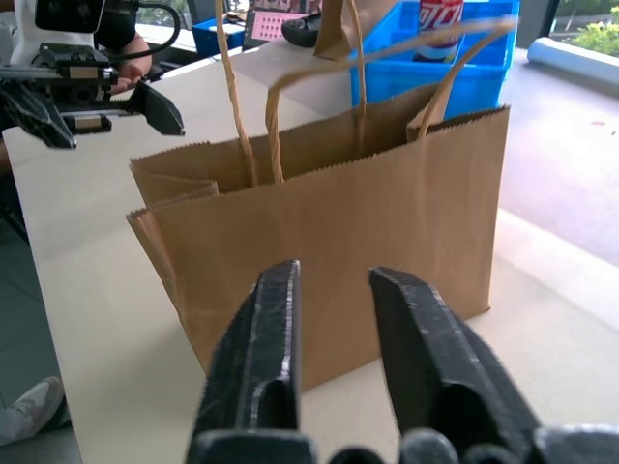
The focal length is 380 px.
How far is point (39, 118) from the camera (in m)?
0.234
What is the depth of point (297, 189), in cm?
18.6
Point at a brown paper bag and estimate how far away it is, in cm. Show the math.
Location: (404, 200)
Edge pixels: (166, 290), (504, 140)
Size in the image = sqrt((504 - 166)**2 + (290 - 140)**2) = 370 px
Physical size ~ 20.5 cm
Distance = focal length * physical size / size in the image = 380 * 20.5 / 370 = 21.1 cm
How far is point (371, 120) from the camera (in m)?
0.237
